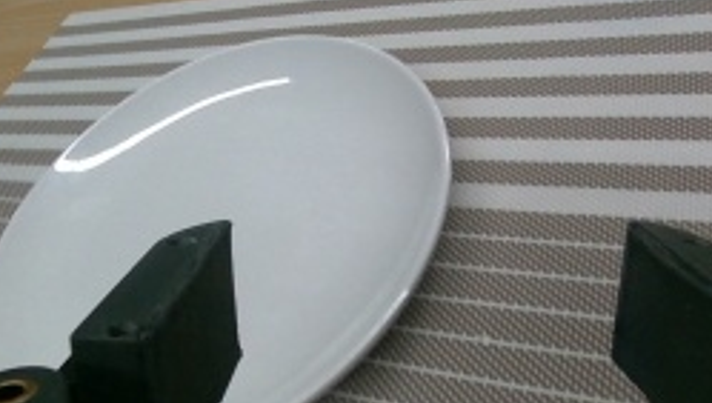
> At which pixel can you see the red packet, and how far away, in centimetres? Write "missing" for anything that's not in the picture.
missing
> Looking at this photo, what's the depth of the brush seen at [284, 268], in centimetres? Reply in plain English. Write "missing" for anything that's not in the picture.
missing
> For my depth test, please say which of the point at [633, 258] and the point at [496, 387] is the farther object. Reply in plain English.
Of the point at [633, 258] and the point at [496, 387], the more remote from the camera is the point at [496, 387].
